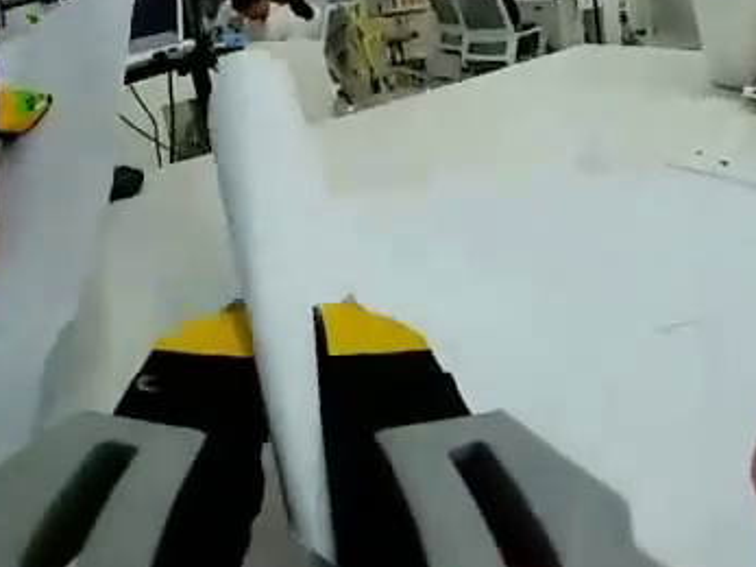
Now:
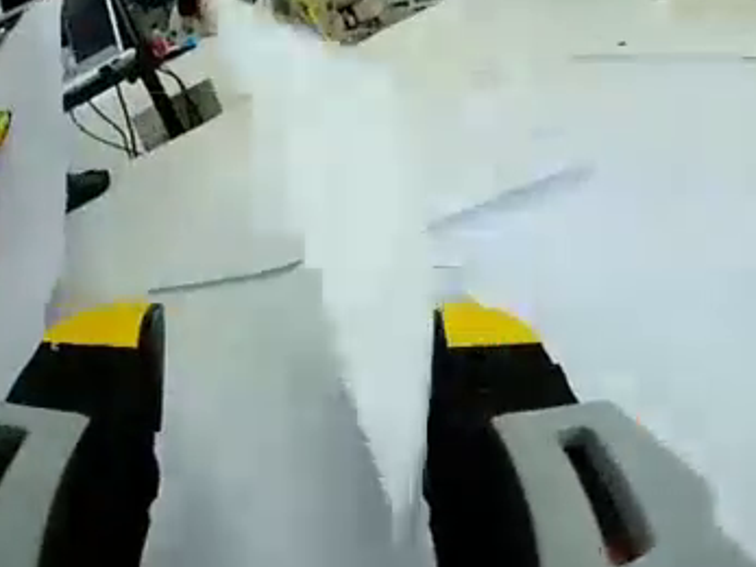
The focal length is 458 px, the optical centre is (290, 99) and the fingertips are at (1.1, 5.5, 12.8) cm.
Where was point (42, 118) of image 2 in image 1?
[90, 105]
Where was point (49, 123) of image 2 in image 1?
[99, 111]
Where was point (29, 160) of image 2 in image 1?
[63, 157]
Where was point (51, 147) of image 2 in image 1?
[102, 140]
